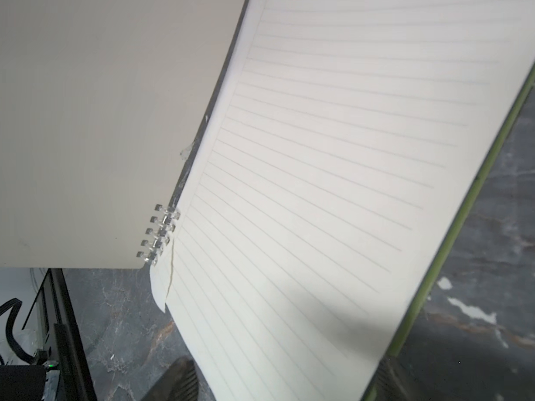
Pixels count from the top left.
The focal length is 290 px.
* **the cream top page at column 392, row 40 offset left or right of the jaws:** 5 centimeters right
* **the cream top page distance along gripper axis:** 9 centimeters
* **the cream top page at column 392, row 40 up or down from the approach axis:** up
